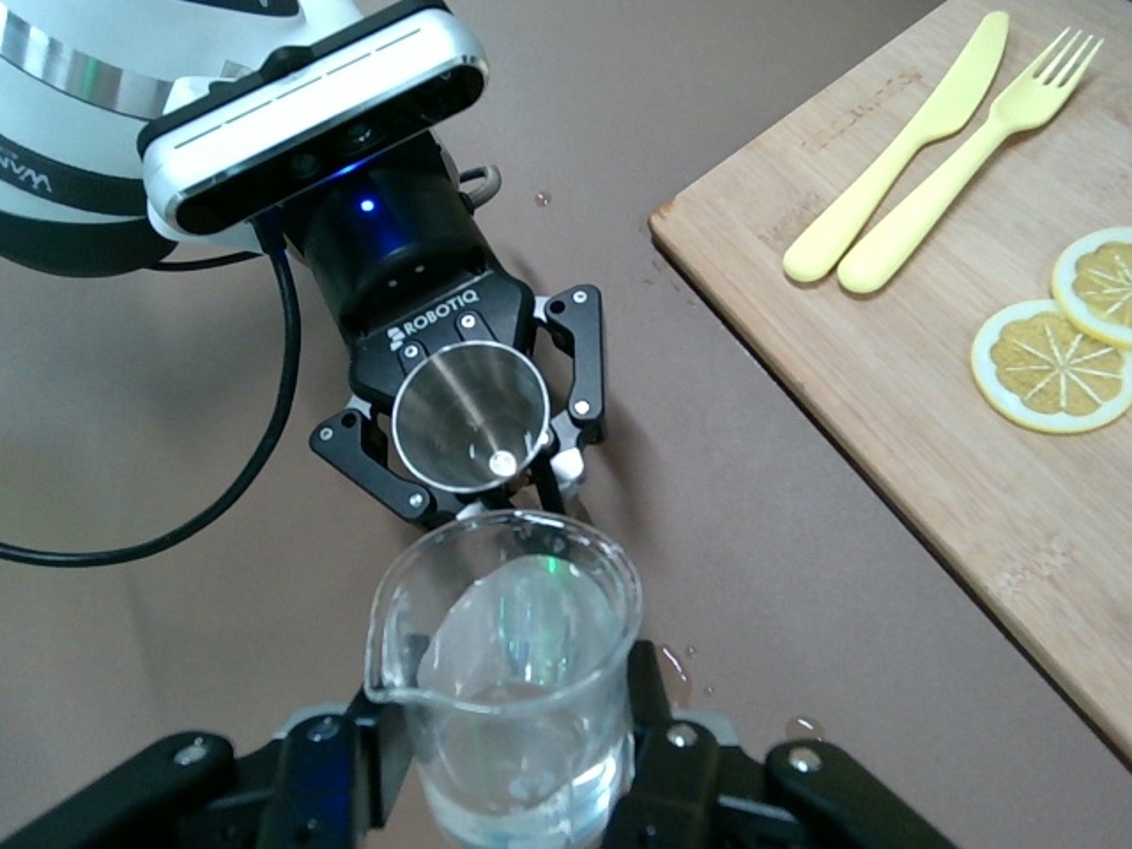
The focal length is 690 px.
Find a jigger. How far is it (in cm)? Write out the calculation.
Location: (467, 414)
Edges: (392, 422), (549, 413)
Apparent size = sqrt((549 - 392)^2 + (422 - 413)^2) = 157 px
Actual size ≈ 4.6 cm
Distance = focal length * actual size / apparent size = 690 * 4.6 / 157 = 20.2 cm
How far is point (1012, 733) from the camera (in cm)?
25.0
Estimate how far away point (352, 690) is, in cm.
33.5
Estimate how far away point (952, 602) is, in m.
0.27
